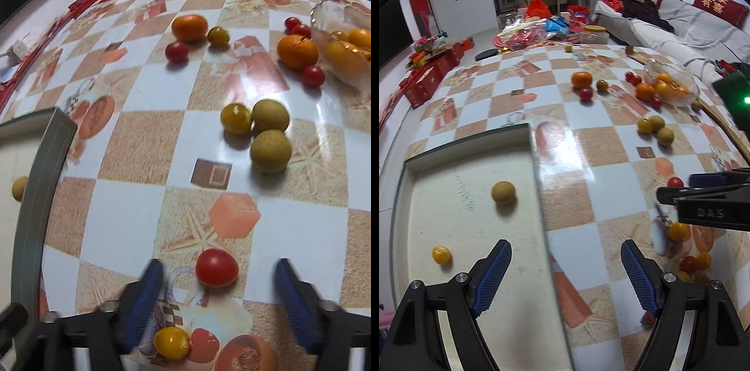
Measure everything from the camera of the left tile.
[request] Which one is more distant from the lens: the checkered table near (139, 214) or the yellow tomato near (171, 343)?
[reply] checkered table
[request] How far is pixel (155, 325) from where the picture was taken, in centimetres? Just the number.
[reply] 12.3
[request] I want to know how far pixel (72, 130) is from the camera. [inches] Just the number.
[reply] 7.8
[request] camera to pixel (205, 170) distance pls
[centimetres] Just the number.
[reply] 14.9
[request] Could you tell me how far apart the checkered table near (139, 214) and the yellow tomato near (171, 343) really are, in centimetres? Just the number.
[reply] 8.8
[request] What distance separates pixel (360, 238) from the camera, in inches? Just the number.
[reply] 4.1
